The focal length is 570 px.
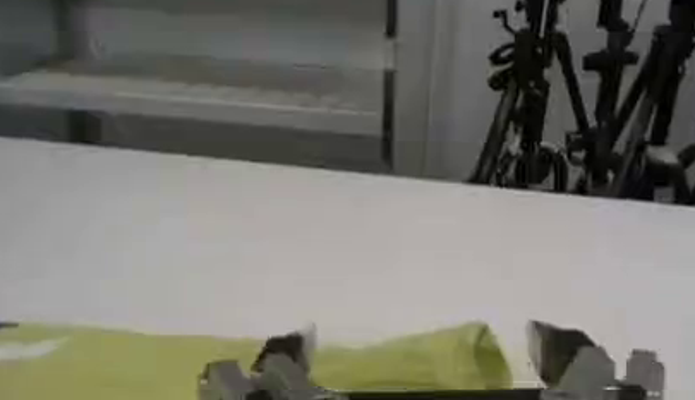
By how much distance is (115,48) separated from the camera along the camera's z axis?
5.132ft

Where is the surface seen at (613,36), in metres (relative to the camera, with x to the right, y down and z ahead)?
(0.491, -0.301, 1.008)

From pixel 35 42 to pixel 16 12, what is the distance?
0.076 meters

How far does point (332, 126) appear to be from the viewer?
1.087 m

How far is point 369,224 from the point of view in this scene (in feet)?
1.683

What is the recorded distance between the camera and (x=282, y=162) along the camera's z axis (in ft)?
4.960

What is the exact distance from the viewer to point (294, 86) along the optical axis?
1274 mm

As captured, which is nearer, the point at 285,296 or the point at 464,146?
the point at 285,296

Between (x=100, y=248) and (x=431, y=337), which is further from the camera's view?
(x=100, y=248)

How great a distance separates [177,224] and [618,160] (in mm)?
895

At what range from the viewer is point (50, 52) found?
1536 millimetres

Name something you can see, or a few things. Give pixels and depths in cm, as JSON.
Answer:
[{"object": "shirt", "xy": [81, 393], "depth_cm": 32.1}]

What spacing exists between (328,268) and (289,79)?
3.093 ft

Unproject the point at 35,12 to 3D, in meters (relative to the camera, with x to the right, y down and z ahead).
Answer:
(-0.754, -0.453, 1.490)

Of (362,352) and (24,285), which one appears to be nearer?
(362,352)

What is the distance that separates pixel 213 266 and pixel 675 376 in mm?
329

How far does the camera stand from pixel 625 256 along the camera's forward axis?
448 millimetres

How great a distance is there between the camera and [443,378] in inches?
12.59
